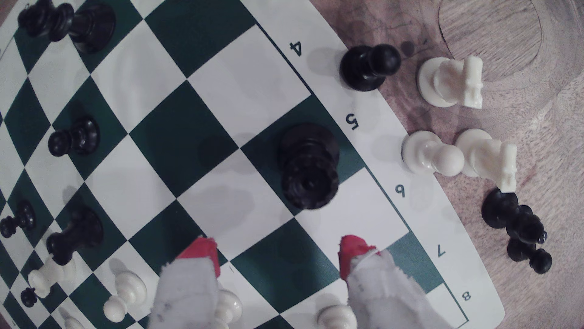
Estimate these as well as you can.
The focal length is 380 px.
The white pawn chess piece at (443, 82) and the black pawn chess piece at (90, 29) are 14.6 cm apart.
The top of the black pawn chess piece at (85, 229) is 3.5 cm above the table.
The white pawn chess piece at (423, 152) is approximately 1.6 cm in width.
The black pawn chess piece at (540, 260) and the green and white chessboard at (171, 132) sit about 17.8 cm from each other.
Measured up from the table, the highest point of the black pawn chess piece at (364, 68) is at 3.0 cm.
